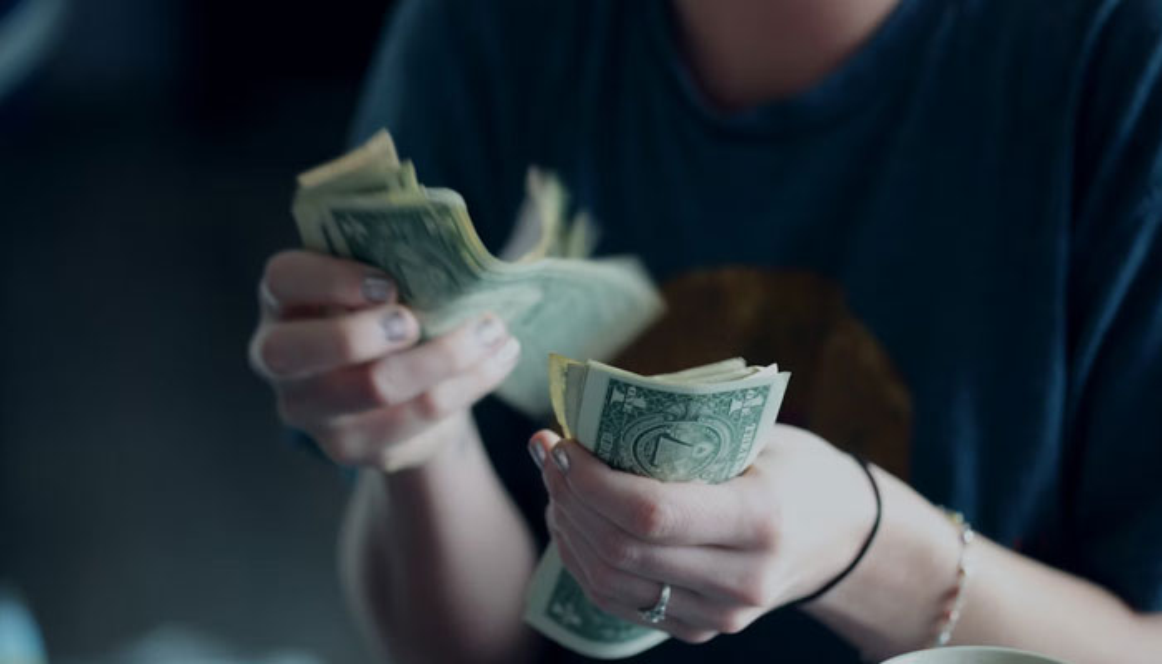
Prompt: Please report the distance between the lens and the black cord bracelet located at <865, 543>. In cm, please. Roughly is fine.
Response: 67

